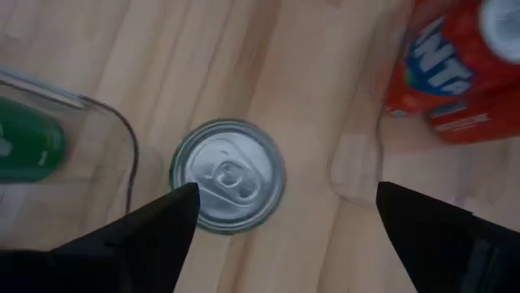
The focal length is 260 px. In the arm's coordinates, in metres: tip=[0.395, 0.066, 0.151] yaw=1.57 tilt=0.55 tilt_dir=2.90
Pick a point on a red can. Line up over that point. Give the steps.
Red can: pixel (479, 119)
Going straight down, the gripper lands at: (274, 195)
Error right in the image ≈ 0.190 m
Error up in the image ≈ 0.065 m
Image right, in the arm's axes = (cos(yaw), sin(yaw)) = (cos(1.57), sin(1.57)) = (0.001, 1.000)
Image up, in the arm's axes = (-sin(yaw), cos(yaw)) = (-1.000, 0.001)
Move = error right · image right + error up · image up = 0.190 · (0.001, 1.000) + 0.065 · (-1.000, 0.001) = (-0.065, 0.190) m
New position = tip + move = (0.395, 0.066) + (-0.065, 0.190) = (0.330, 0.256) m
Length of the move = √((-0.065)² + 0.190²) = 0.201 m
Already lined up (within 0.02 m)? 0.201 ≥ 0.02, so no
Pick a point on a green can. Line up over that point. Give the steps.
Green can: pixel (33, 139)
Going straight down, the gripper lands at: (274, 195)
Error right in the image ≈ -0.165 m
Error up in the image ≈ 0.041 m
Image right, in the arm's axes = (cos(yaw), sin(yaw)) = (cos(1.57), sin(1.57)) = (0.001, 1.000)
Image up, in the arm's axes = (-sin(yaw), cos(yaw)) = (-1.000, 0.001)
Move = error right · image right + error up · image up = -0.165 · (0.001, 1.000) + 0.041 · (-1.000, 0.001) = (-0.041, -0.165) m
New position = tip + move = (0.395, 0.066) + (-0.041, -0.165) = (0.354, -0.099) m
Length of the move = √((-0.041)² + (-0.165)²) = 0.170 m
Already lined up (within 0.02 m)? 0.170 ≥ 0.02, so no
